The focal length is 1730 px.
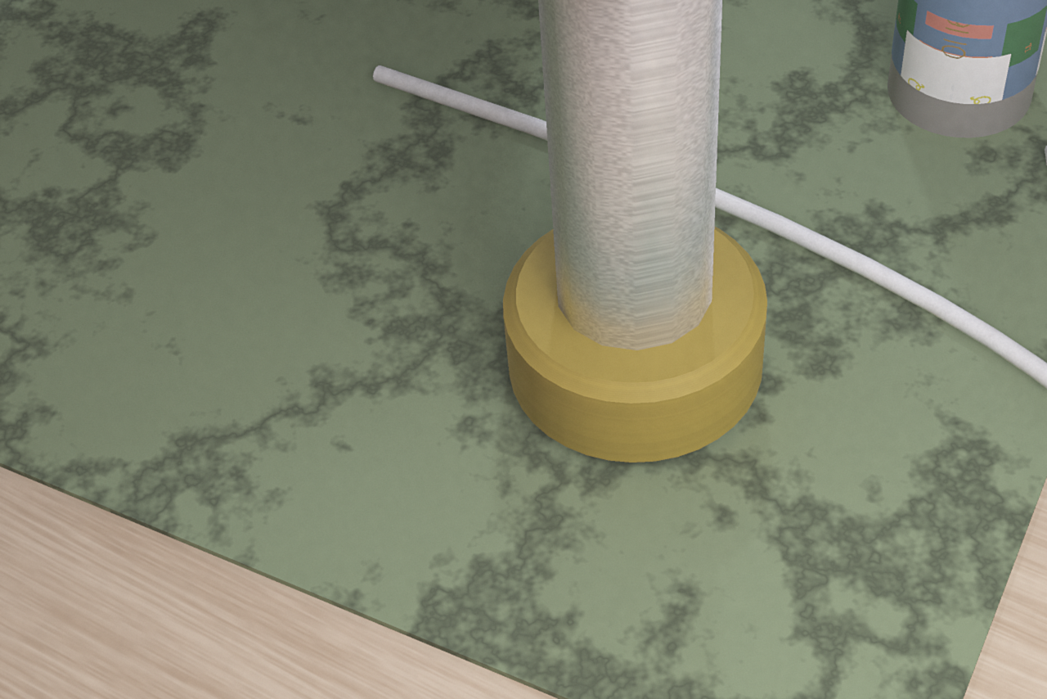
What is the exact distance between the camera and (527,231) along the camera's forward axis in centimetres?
56.3

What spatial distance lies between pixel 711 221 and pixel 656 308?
0.03 metres

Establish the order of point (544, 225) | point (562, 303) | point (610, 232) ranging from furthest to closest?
1. point (544, 225)
2. point (562, 303)
3. point (610, 232)

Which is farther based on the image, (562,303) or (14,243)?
(14,243)

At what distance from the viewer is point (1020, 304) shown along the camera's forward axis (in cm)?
53.0

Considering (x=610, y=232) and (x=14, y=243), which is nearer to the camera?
(x=610, y=232)

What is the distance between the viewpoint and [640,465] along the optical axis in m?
0.50

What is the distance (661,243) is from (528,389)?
0.07 metres

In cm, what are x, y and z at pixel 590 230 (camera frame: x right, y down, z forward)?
(1.8, -3.1, 45.1)

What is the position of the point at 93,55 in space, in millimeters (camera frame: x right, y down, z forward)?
(-158, -108, 635)

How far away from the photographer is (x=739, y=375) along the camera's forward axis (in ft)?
1.59

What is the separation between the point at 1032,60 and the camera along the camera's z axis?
56.4cm

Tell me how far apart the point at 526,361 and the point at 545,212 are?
0.312 ft

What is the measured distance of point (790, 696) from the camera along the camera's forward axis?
17.64 inches

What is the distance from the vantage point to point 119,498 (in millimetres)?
502

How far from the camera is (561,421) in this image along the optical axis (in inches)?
19.38

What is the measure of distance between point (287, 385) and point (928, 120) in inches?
9.11

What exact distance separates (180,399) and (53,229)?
0.09 m

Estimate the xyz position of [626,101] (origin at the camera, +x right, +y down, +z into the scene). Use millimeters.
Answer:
(25, -59, 413)

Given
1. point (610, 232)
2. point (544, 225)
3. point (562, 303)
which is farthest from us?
point (544, 225)

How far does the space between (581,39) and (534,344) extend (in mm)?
109

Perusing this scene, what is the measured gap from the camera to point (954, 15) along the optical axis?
54.4 cm
